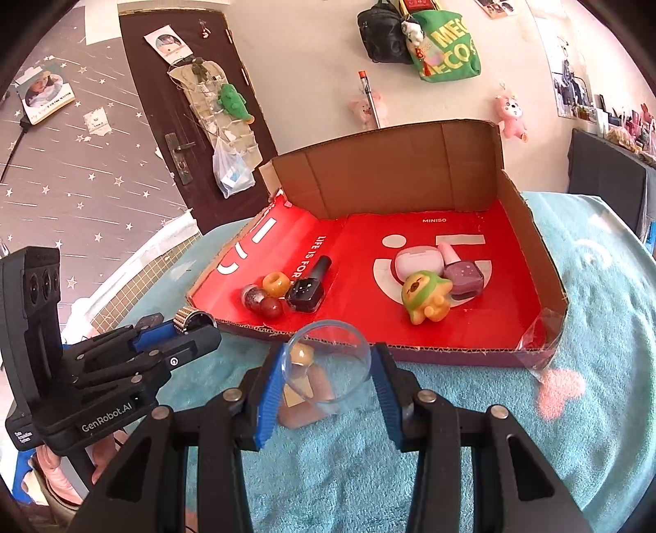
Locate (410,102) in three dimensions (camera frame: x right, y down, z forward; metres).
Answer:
(0.424, -0.946, 1.000)

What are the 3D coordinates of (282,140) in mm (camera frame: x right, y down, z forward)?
(-298, -932, 1413)

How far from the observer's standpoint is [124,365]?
0.099 meters

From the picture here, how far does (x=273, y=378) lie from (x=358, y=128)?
1.456 metres

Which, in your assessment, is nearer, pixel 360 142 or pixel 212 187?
pixel 360 142

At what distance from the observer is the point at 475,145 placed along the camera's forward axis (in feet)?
0.825

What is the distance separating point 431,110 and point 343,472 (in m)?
1.436

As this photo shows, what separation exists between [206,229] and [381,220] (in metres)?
0.935

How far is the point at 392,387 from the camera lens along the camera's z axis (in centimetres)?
8.5

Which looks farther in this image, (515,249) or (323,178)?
(323,178)

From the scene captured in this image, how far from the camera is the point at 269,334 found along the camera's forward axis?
0.701 feet

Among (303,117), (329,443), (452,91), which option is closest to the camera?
(329,443)

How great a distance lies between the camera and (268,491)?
0.437 feet

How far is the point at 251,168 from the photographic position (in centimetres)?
125.4

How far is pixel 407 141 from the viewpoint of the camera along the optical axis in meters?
0.289

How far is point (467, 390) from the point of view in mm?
152

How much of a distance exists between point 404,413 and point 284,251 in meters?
0.326
